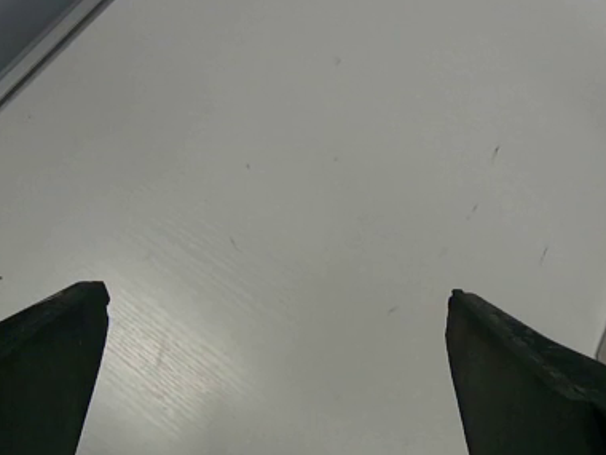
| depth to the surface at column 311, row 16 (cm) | 48.6 |
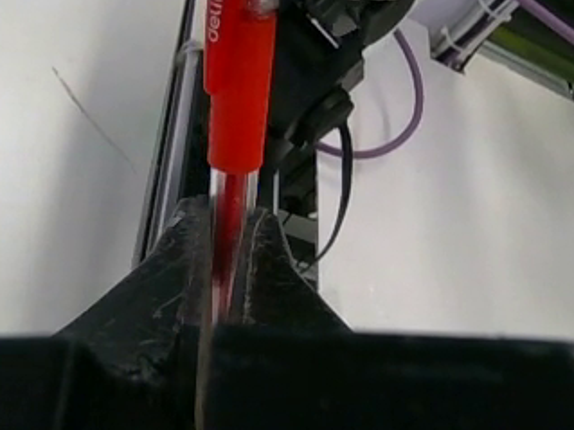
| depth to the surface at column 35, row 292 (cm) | 40.2 |
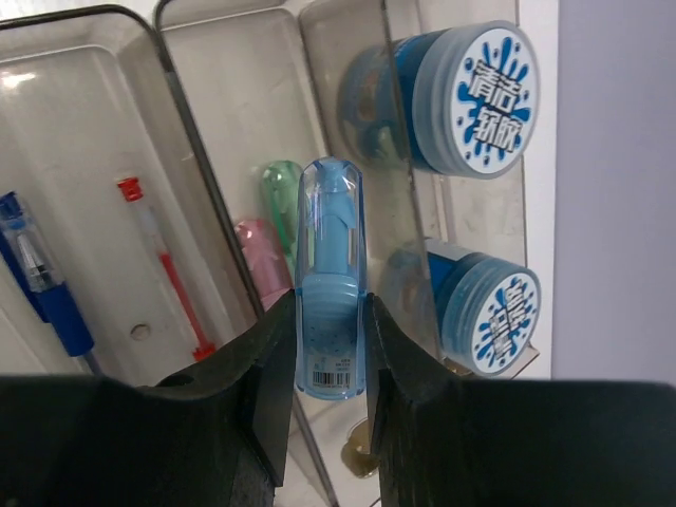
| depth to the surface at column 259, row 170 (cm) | 19.6 |
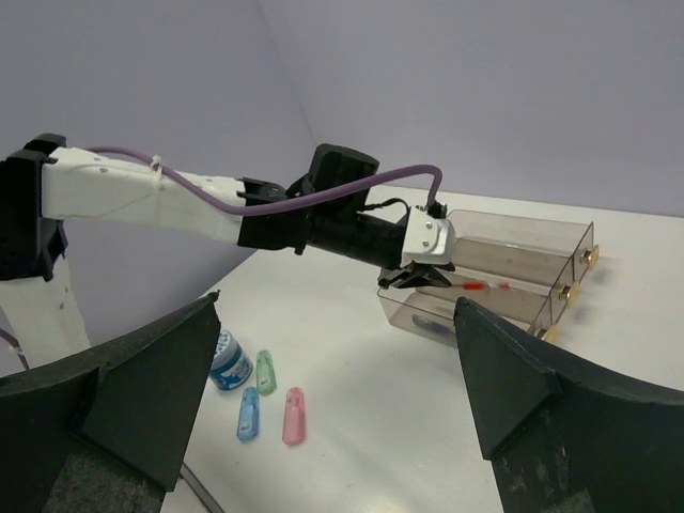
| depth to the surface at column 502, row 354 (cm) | 10.1 |
